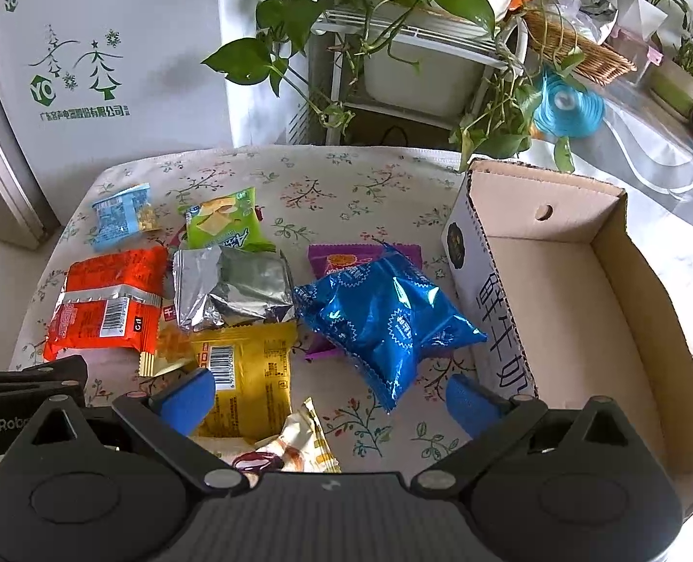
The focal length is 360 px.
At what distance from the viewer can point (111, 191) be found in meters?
0.333

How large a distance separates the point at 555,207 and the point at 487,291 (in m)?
0.135

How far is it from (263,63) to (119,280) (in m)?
0.207

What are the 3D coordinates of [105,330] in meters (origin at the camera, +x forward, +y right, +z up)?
(0.200, -0.160, -0.033)

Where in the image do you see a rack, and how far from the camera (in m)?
(438, 42), 0.278 m

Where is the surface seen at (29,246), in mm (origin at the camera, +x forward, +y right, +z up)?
(584, -718, 86)

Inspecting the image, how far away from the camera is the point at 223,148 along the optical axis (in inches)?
15.14

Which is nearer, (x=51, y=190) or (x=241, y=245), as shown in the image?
(x=241, y=245)

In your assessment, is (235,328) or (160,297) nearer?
(235,328)

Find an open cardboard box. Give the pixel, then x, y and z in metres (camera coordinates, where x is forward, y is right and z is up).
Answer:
(579,307), at (0.272, 0.208, -0.022)

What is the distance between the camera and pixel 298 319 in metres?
0.248

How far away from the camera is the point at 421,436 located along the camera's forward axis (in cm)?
21.0

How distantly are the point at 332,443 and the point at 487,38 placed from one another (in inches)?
16.05

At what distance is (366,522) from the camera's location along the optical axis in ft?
0.148

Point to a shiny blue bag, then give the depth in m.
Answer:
[380,318], 0.169 m

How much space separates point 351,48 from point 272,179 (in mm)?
157

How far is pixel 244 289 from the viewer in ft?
0.730

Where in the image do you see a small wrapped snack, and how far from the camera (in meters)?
(293,444), 0.164 meters

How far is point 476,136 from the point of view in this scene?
34.5cm

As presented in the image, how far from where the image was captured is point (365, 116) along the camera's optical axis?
76.7 centimetres
